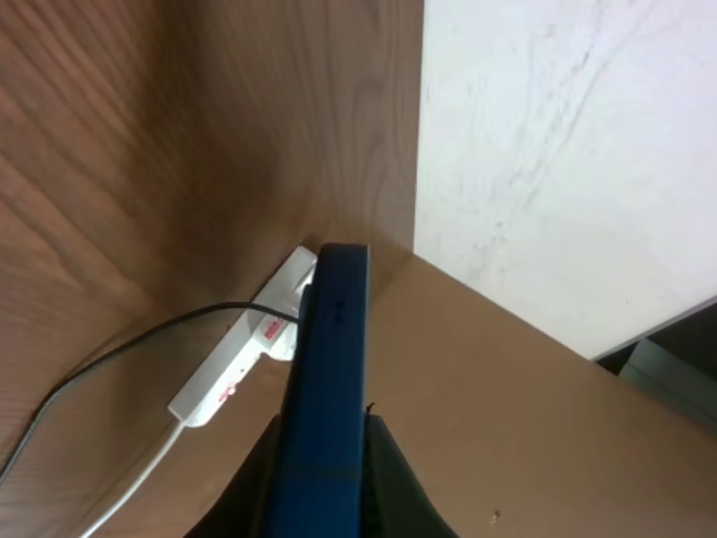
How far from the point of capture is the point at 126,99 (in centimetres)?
22.7

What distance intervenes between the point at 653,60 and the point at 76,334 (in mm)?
426

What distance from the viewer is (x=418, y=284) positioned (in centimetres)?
91.3

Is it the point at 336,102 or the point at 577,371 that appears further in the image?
the point at 577,371

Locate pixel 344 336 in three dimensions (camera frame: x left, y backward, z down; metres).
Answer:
(0.003, -0.090, 0.013)

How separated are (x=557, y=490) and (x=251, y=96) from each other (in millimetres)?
735

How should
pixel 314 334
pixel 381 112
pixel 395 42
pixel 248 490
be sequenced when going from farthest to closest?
pixel 381 112 → pixel 395 42 → pixel 314 334 → pixel 248 490

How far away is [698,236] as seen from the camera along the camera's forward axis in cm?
46.4

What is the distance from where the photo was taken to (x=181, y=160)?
28.2 cm

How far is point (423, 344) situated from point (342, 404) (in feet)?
2.641

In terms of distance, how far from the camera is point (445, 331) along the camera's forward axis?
0.872 metres

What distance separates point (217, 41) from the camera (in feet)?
0.836

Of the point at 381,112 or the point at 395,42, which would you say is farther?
the point at 381,112

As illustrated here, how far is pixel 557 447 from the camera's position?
777 mm

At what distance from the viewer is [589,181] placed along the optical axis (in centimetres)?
48.8

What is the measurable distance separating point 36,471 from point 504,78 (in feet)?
1.633

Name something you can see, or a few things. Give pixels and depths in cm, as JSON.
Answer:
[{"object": "white wall", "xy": [592, 150], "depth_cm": 45.3}]

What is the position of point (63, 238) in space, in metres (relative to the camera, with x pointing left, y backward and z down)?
(0.153, -0.240, -0.016)
